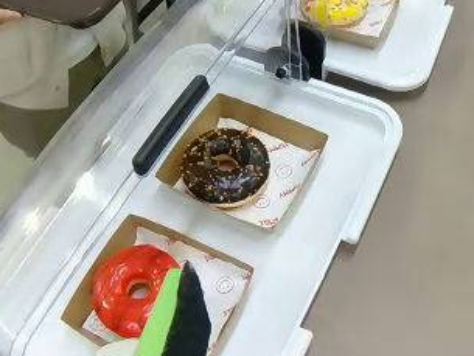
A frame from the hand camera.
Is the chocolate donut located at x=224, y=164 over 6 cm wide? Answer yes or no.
yes
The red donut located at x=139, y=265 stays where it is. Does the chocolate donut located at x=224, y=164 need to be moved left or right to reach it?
left
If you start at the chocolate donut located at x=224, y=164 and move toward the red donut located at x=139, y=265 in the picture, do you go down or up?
down
